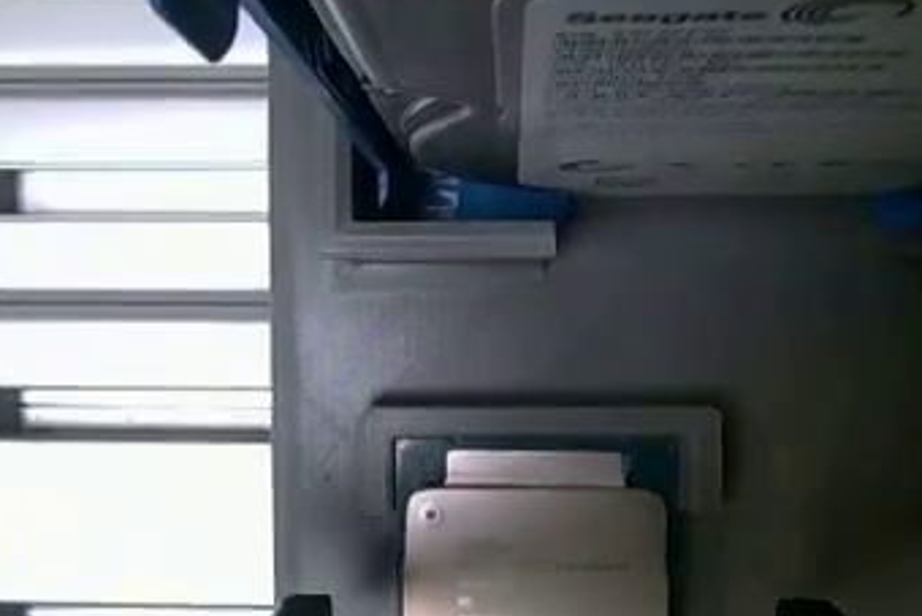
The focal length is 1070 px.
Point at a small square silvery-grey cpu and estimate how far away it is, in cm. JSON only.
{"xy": [532, 584], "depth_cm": 17.0}
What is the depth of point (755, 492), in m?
0.182
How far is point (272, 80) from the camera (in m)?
0.183
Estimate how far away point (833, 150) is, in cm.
12.2
